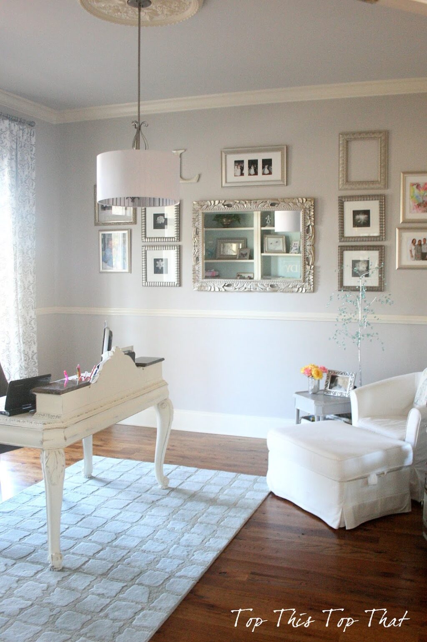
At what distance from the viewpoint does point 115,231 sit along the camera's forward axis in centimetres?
536

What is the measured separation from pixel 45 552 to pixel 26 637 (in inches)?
28.1

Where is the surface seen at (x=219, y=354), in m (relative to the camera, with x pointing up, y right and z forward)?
(-0.30, 0.05, 5.11)

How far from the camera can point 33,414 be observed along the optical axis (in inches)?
110

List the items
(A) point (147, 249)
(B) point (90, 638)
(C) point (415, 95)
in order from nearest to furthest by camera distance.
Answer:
(B) point (90, 638)
(C) point (415, 95)
(A) point (147, 249)

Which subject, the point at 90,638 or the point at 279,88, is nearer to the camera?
the point at 90,638

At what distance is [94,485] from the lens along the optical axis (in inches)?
152

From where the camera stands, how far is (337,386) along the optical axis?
4430 millimetres

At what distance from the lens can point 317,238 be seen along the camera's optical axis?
187 inches

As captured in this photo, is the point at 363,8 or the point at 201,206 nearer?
the point at 363,8

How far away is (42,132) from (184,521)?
3765mm

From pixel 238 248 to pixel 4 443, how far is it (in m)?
2.72

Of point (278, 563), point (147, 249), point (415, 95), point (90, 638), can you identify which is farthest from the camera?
point (147, 249)

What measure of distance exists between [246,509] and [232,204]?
2.57 meters

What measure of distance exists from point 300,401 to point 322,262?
117 centimetres

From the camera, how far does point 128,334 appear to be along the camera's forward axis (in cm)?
540

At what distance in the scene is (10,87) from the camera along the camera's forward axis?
15.2 feet

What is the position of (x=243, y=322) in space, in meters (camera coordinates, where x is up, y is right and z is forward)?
(-0.01, 0.26, 5.01)

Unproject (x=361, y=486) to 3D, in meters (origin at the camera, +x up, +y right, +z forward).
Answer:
(-0.93, 0.83, 3.25)

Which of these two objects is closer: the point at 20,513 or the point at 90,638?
the point at 90,638

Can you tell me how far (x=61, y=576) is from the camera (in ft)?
8.89

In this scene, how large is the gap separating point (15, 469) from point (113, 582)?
71.9 inches

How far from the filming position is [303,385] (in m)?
4.88
